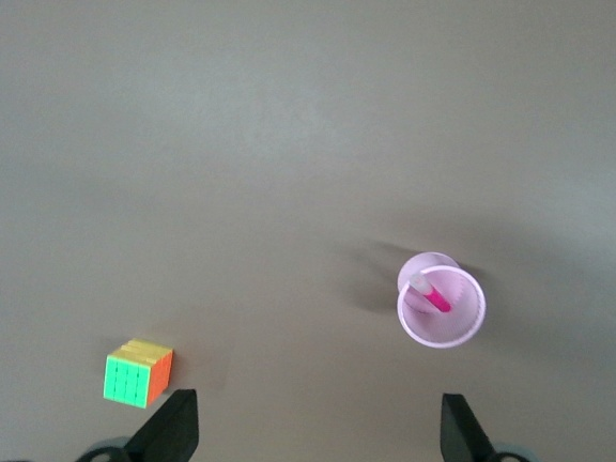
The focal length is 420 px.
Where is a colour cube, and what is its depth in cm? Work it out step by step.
Location: (139, 368)
Edge pixels: (129, 403), (145, 341)
Apparent span = √((145 − 129)² + (403 − 341)²) = 64 px
Real span ≈ 8.3 cm
Distance from the camera = focal length × real span ÷ apparent span = 420 × 8.3 ÷ 64 = 54.5 cm
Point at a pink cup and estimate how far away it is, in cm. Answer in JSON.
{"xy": [435, 328], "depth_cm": 48.4}
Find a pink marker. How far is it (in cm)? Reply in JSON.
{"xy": [419, 282], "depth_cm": 41.9}
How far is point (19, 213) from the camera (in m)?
0.557
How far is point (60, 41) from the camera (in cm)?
50.5
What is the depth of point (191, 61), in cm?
49.6
